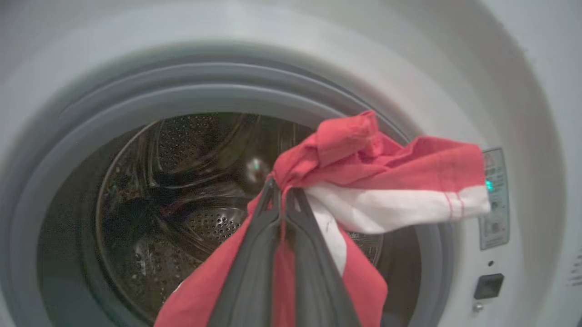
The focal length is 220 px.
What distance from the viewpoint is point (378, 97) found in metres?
0.126

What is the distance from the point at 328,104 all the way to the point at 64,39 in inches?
5.41

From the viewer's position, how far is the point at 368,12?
0.365ft

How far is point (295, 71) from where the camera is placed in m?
0.118

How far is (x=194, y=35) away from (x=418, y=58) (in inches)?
4.62

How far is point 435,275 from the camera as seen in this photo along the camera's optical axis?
16.1cm

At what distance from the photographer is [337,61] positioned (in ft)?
0.389

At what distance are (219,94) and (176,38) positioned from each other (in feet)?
0.108

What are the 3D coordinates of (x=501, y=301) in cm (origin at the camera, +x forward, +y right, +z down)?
(16.8, 16.6, 11.6)

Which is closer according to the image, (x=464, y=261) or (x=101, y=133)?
(x=101, y=133)

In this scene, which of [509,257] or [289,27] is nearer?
[289,27]

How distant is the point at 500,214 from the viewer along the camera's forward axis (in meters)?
0.150

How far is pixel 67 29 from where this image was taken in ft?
0.337

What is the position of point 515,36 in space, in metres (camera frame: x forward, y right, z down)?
(0.106, 0.112, -0.060)

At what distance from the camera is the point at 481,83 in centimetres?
12.3

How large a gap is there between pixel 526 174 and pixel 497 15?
0.100m

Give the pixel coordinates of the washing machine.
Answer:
(454,68)
